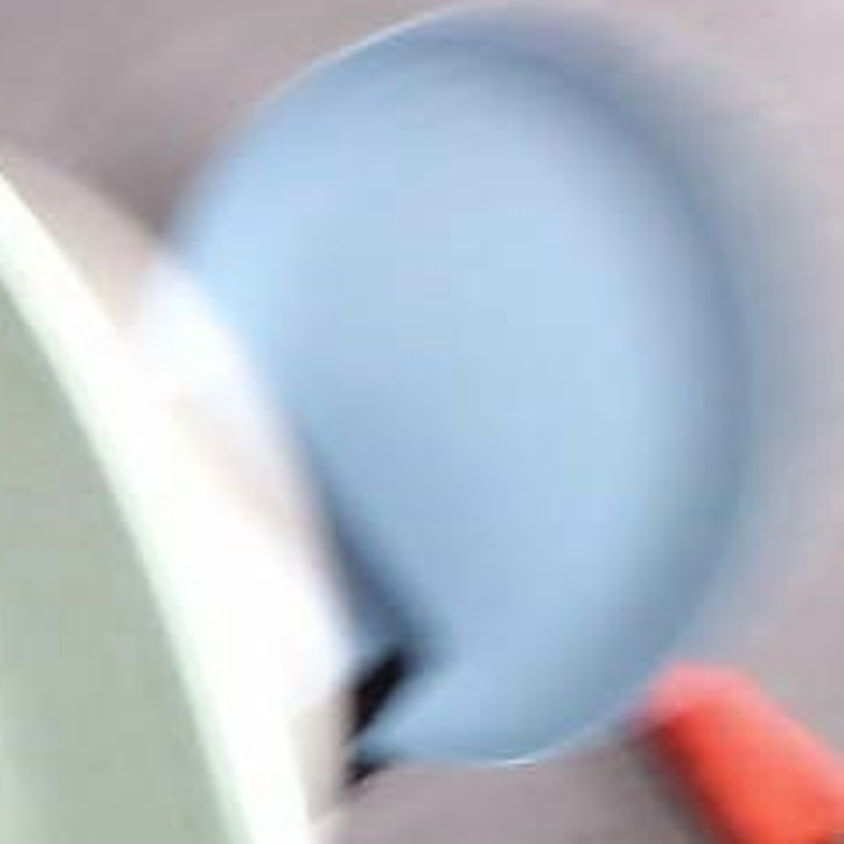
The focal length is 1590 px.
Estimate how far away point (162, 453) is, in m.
0.110
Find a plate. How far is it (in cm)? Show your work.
Pixel: (488, 250)
Endpoints: (403, 30), (650, 678)
Apparent size = √((650 − 403)² + (678 − 30)²) = 693 px
True size ≈ 18.3 cm
Distance = focal length × true size ÷ apparent size = 1590 × 18.3 ÷ 693 = 42.0 cm
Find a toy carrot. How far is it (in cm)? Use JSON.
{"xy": [786, 803], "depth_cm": 49.6}
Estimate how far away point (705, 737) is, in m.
0.510
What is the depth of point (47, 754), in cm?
16.3
